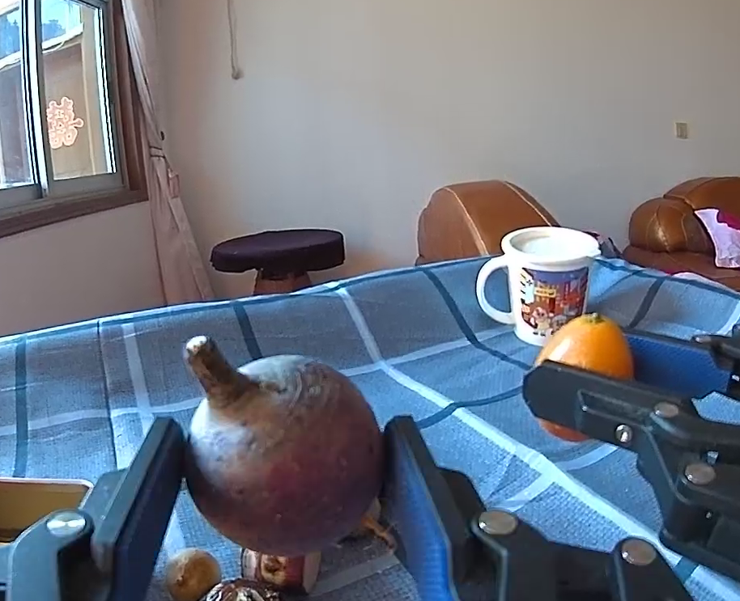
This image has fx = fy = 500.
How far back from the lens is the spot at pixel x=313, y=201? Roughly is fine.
That's 2.51m.
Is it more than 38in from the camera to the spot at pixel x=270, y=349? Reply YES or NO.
NO
